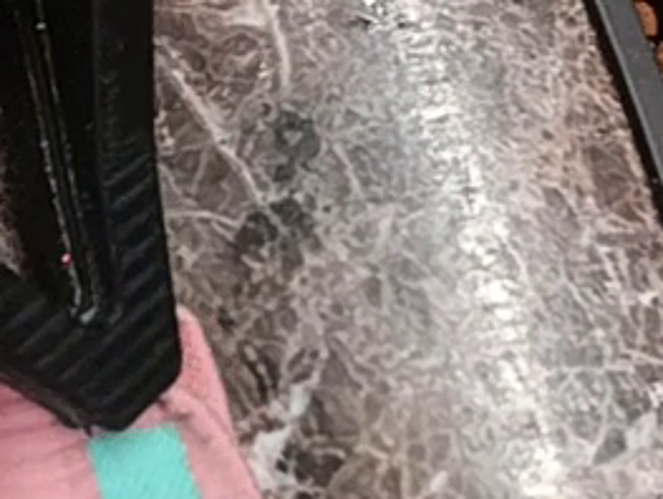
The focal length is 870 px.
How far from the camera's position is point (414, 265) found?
0.472 feet

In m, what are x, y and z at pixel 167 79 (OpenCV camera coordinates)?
(-0.029, -0.031, 0.151)

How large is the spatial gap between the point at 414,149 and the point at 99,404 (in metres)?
0.070

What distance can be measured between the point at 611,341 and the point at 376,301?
0.041 m

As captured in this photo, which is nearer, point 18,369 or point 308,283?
point 18,369

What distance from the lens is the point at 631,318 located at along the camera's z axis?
0.472ft

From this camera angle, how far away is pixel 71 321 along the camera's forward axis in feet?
0.353

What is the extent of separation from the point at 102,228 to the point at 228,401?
0.039 metres

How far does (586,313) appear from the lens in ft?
0.471

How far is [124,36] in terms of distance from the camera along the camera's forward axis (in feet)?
0.341

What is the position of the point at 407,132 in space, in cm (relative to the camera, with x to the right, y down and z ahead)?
(1.3, -2.1, 15.1)

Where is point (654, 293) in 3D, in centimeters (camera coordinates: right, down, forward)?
(5.7, 0.7, 14.5)

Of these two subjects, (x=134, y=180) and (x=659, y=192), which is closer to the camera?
(x=134, y=180)

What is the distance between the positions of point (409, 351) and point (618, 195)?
0.048 metres

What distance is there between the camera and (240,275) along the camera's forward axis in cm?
14.1

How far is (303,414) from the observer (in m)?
0.136

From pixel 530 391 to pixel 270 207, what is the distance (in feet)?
0.173

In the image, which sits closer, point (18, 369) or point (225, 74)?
point (18, 369)

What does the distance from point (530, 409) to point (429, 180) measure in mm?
42

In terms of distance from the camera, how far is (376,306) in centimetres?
14.1

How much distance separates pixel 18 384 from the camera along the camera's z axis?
107 millimetres
